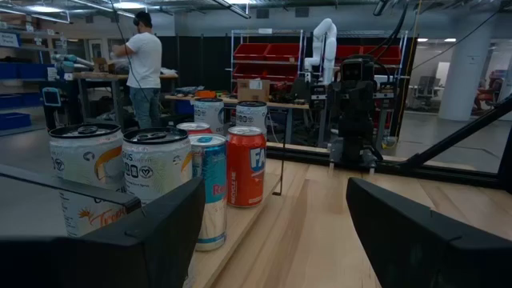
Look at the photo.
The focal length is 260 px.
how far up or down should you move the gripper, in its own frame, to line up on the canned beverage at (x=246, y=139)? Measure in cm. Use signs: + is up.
-6.6
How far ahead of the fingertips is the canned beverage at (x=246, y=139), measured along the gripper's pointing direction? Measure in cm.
26.6
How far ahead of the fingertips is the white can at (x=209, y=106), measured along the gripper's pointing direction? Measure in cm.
38.2
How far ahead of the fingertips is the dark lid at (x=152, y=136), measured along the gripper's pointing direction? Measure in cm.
11.1
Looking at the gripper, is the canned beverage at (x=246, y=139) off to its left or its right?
left
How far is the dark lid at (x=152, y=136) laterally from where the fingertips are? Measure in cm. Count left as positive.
+9.9
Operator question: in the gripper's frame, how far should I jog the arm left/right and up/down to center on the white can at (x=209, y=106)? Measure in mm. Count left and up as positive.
(+102, -40)
